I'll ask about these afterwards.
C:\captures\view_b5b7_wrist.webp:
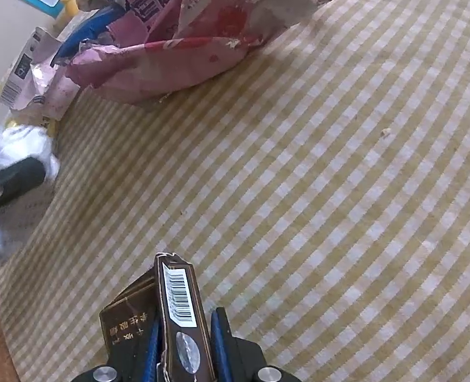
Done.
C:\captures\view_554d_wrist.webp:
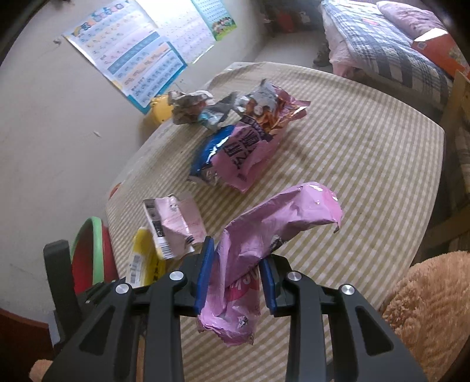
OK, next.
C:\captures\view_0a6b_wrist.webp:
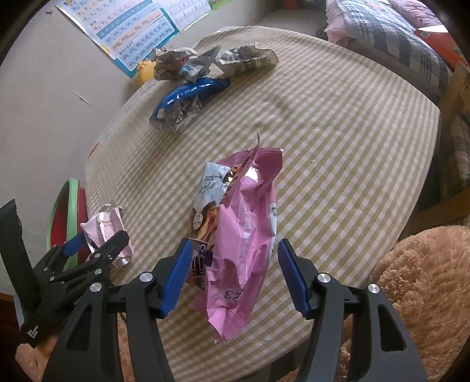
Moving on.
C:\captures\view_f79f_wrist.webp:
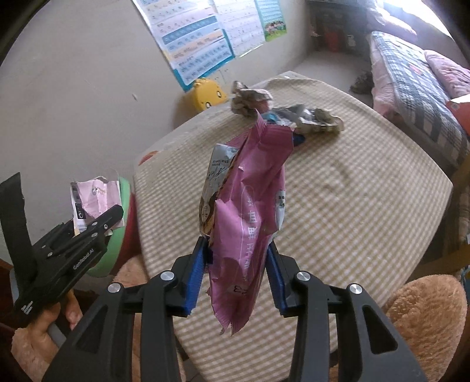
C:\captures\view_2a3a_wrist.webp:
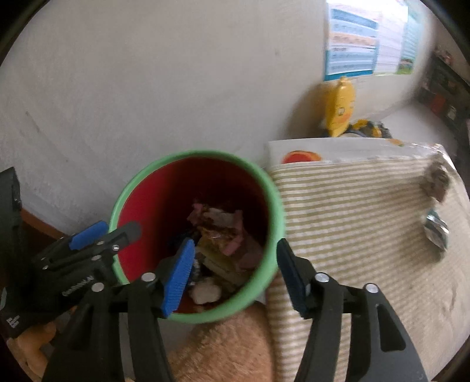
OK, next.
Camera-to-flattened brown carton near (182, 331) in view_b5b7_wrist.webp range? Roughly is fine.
4 inches
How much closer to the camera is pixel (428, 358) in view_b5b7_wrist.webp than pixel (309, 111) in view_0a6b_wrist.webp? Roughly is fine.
4 inches
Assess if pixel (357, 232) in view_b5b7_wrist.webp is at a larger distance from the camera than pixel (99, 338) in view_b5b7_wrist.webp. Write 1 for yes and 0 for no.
0
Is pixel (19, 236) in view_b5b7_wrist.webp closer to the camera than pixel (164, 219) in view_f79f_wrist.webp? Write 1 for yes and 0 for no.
1
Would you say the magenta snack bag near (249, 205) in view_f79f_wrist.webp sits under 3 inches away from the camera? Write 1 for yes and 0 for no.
0
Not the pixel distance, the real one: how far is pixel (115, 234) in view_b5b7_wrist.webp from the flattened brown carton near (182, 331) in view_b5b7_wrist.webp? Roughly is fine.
4 inches
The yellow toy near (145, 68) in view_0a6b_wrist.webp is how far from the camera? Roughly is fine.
20 inches
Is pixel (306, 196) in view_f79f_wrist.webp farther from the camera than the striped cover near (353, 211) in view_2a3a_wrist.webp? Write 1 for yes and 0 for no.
1
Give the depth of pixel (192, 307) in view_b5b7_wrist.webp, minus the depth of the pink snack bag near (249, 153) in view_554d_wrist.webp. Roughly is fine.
-4 inches
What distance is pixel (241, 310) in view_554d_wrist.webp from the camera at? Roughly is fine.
4 inches
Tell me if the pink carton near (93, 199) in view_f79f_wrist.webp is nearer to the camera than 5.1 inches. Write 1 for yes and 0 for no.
0
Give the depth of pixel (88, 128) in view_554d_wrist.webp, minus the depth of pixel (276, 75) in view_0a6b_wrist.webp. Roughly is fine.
10 inches
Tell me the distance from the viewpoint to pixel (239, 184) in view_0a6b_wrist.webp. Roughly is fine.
5 inches
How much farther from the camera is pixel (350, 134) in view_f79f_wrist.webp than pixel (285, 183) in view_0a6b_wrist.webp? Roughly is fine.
4 inches
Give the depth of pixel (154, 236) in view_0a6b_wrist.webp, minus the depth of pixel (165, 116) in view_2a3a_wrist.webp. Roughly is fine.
-7 inches
